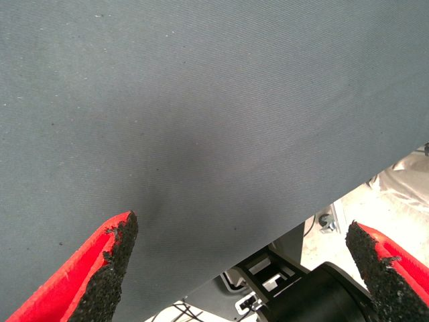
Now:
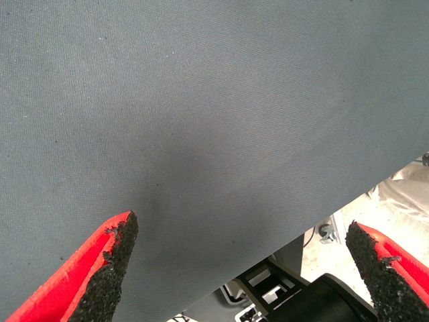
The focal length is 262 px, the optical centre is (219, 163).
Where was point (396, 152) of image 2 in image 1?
[401, 139]
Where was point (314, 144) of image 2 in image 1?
[318, 130]
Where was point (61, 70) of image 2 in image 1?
[56, 49]
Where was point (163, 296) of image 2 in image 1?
[164, 282]
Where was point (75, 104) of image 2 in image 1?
[71, 86]
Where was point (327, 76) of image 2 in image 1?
[332, 58]
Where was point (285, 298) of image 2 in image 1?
[285, 286]
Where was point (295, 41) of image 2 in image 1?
[300, 22]
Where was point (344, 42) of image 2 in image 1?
[351, 23]
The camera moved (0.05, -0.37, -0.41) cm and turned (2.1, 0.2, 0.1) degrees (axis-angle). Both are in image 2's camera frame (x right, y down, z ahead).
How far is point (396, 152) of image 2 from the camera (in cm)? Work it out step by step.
Match in image 1: (401, 139)
Lens distortion: small
Corrected for the turn = (401, 139) rotated by (-2.1, -0.2, -0.1) degrees = (399, 148)
Parallax in y = 148 − 152 = -4 px, too small to triangulate
Estimated depth ≈ 23.6 cm
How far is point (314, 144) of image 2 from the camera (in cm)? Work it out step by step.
Match in image 1: (318, 130)
Lens distortion: small
Corrected for the turn = (318, 130) rotated by (-2.1, -0.2, -0.1) degrees = (317, 140)
Parallax in y = 140 − 144 = -4 px, too small to triangulate
Estimated depth ≈ 20.6 cm
